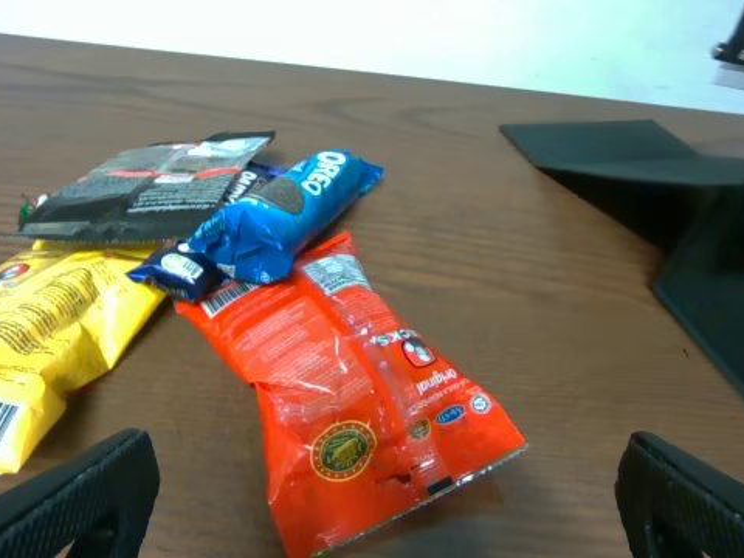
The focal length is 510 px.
[request] If a robot used the yellow packet at x=33, y=332's position as its estimate of where the blue packet at x=261, y=230 is, which way would that estimate be off in the image, left or right?
[reply] left
[request] An arm moving in from the image's left side grabs the first object it reaches horizontally. Which is it, the yellow packet at x=33, y=332 or the blue packet at x=261, y=230?
[reply] the yellow packet
